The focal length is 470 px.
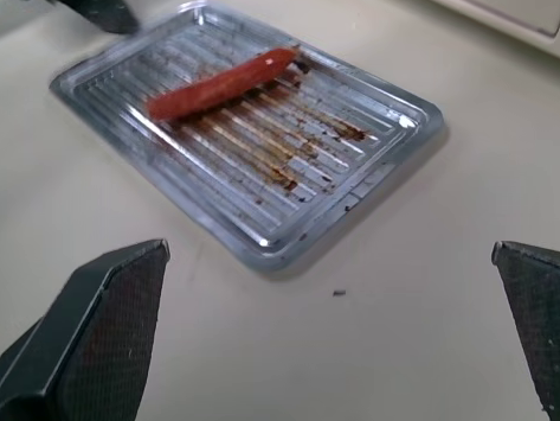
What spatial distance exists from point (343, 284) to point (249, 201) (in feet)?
0.217

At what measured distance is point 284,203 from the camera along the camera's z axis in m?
0.235

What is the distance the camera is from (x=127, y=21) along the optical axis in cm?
35.3

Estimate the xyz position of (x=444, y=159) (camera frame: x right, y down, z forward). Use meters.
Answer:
(0.085, -0.026, 0.244)

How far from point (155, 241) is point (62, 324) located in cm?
3.4

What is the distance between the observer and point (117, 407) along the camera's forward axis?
70 mm

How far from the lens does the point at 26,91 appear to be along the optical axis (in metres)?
0.316

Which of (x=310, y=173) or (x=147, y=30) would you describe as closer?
(x=310, y=173)

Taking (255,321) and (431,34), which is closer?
(255,321)

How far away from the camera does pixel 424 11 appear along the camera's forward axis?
330 millimetres

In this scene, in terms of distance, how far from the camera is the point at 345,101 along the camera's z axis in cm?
28.1

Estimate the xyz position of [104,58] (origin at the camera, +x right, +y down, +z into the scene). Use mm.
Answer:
(-125, -108, 331)

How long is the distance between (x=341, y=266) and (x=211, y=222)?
6.8cm

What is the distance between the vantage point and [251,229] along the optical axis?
0.226m

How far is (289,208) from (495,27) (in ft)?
0.553

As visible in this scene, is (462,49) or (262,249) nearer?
(262,249)

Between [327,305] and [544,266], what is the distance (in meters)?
0.120

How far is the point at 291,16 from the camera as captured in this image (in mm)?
344

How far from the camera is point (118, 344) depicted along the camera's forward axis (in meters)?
0.072

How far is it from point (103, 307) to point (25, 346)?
0.038 ft

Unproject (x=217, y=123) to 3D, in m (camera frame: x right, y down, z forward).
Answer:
(-0.037, -0.051, 0.277)
